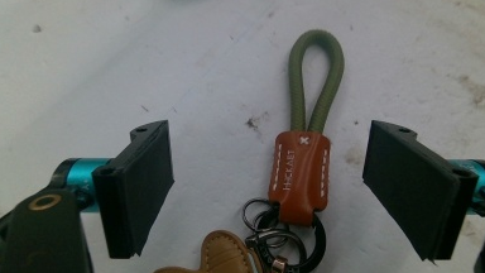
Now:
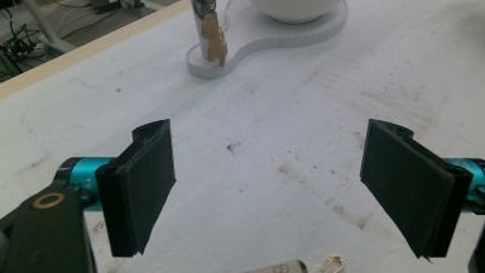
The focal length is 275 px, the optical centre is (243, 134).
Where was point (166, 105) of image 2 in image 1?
[126, 52]
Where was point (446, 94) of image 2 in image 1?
out of view
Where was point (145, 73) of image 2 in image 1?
out of view
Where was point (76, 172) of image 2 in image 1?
on the gripper
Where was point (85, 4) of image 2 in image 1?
out of view
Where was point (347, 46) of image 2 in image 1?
out of view
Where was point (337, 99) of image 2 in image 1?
[417, 17]
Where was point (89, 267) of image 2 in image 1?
on the gripper
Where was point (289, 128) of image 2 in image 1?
[347, 77]
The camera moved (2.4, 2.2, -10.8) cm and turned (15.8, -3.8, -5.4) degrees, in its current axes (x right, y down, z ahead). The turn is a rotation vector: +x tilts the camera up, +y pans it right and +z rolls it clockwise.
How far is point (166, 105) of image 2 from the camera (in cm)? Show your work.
In image 1: (126, 52)
Lens distortion: small
Without the rotation = (126, 52) rotated by (-15.8, 3.8, 5.4) degrees = (156, 122)
Shift in y = 122 − 105 = 17 px
Pixels from centre = 122 − 134 = -12 px
Depth = (focal length × move down − pixels from centre × move ahead) ÷ shift = (275 × 2.2 − (-12) × (-10.8)) ÷ 17 = (605 − 129.6) ÷ 17 = 475.4 ÷ 17 = 28.0 cm
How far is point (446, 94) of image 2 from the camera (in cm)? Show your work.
In image 1: out of view, so can't triangulate
Depth ≈ 26.9 cm
